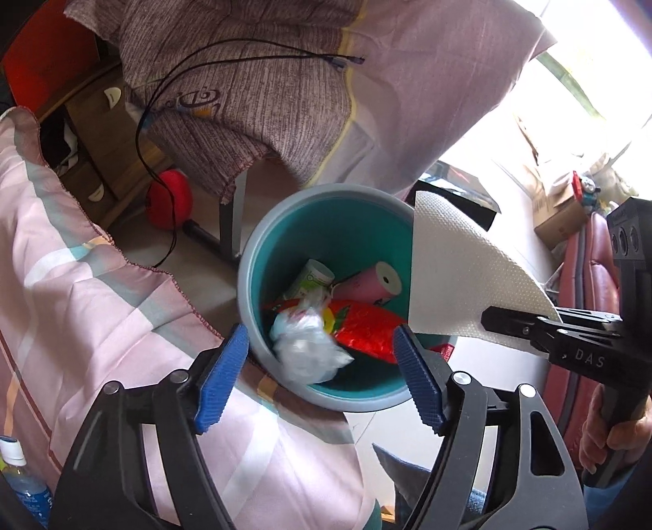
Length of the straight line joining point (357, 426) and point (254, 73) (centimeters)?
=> ~75.8 cm
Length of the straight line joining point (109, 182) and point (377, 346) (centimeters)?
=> ~64.0 cm
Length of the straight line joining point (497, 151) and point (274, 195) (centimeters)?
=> ~161.8 cm
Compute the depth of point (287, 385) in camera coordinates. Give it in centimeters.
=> ~18.3 cm
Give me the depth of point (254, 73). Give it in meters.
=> ~0.244 m
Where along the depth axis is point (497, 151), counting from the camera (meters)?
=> ~1.300 m
